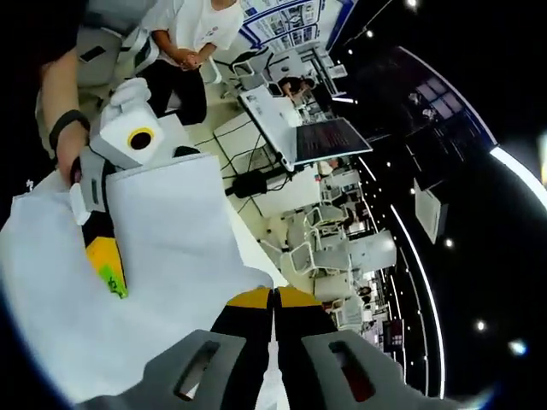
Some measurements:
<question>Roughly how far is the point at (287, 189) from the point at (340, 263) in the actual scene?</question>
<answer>I'd say 1.02m.</answer>
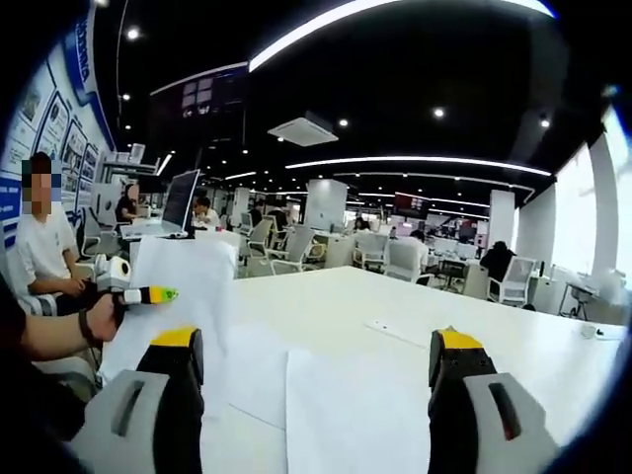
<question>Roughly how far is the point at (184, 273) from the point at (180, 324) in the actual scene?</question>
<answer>I'd say 0.09m.</answer>
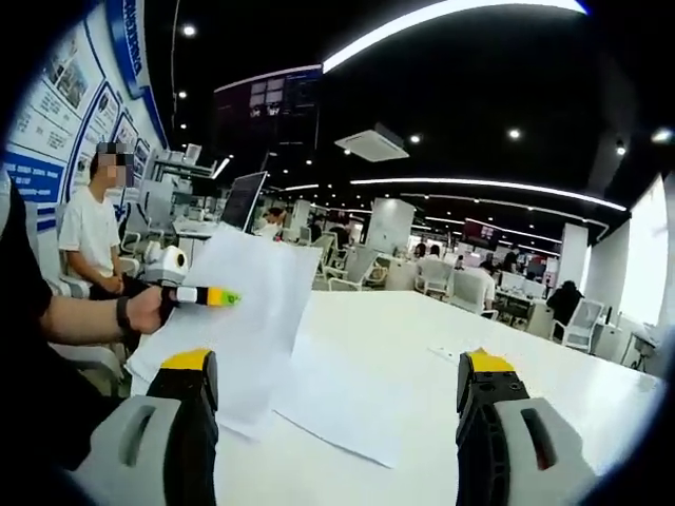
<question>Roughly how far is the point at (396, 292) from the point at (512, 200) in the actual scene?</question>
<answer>I'd say 4.91m.</answer>
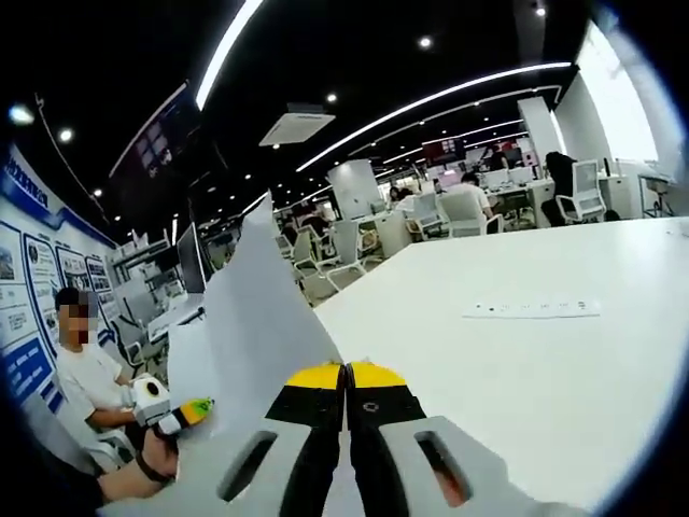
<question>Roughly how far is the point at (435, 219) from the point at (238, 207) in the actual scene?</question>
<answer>I'd say 4.31m.</answer>
